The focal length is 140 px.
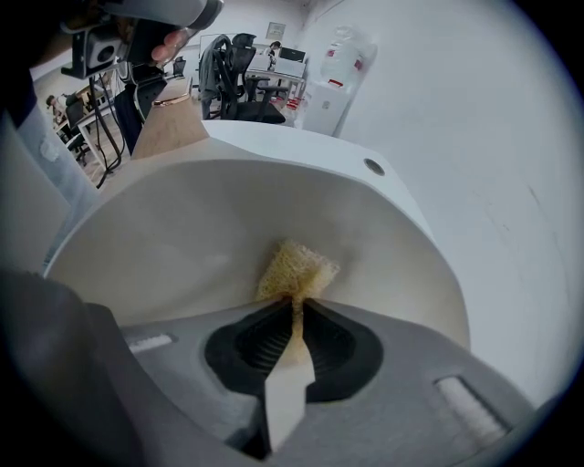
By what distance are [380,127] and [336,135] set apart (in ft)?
1.59

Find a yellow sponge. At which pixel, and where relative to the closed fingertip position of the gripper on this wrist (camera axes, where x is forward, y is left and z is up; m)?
(294, 267), offset (0.010, -0.007, 0.019)

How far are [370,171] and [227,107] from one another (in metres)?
1.38

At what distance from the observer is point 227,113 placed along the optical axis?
0.94 meters

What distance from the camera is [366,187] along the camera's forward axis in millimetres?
89

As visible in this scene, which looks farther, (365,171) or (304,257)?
(365,171)

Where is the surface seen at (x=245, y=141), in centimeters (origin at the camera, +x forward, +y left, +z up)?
(24.5, 9.6, 17.5)

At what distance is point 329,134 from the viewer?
41.34 inches

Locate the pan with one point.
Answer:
(173, 242)

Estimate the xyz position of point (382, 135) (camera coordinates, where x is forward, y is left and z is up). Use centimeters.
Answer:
(60.7, -49.3, 51.7)

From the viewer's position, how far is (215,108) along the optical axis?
1433mm

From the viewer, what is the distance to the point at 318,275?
11.3 cm

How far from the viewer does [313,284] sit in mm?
112

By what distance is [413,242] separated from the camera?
93mm

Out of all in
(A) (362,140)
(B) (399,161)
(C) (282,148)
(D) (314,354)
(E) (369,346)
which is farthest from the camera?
(A) (362,140)

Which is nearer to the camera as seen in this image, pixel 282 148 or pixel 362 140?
pixel 282 148

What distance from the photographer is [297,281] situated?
114 millimetres

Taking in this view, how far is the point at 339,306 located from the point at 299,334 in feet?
0.16

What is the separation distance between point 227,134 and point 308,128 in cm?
101.5
